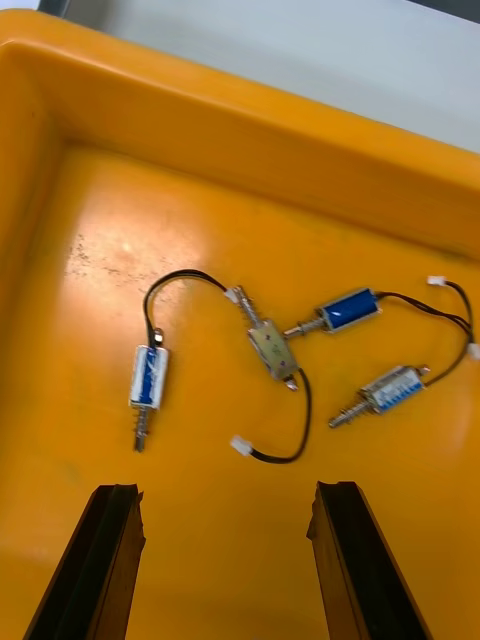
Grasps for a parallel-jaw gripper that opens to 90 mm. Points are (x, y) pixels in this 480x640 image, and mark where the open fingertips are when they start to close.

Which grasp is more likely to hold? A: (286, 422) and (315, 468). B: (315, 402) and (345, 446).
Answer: B

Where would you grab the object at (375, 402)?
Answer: [[348, 373], [388, 427]]

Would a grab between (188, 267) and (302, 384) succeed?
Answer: Yes

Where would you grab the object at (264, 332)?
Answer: [[230, 365], [277, 290]]

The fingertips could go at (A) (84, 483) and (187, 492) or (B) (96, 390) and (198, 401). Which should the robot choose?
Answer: B

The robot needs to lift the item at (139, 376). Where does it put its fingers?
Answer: [[111, 393], [182, 402]]

